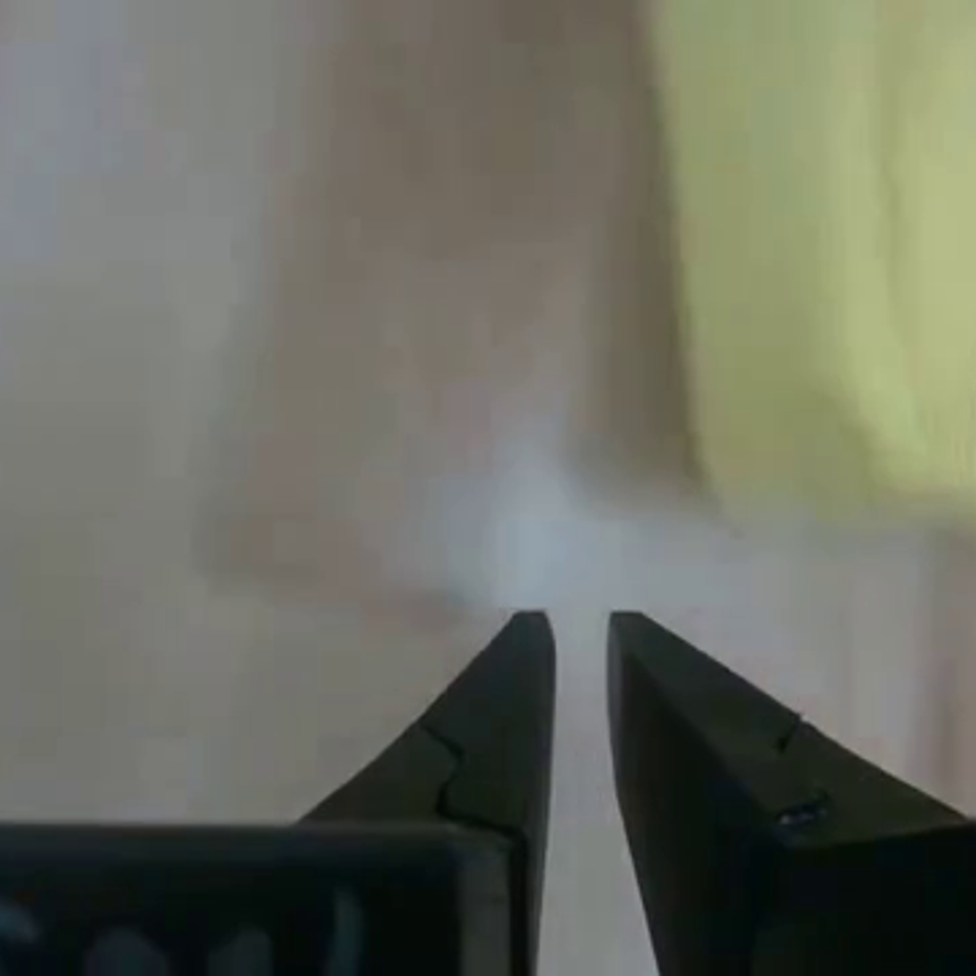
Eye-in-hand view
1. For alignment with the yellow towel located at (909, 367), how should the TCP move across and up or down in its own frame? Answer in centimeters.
It's 5.5 centimeters right and 2.6 centimeters up.
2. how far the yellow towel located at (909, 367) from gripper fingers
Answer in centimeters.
7.3 centimeters in a straight line.
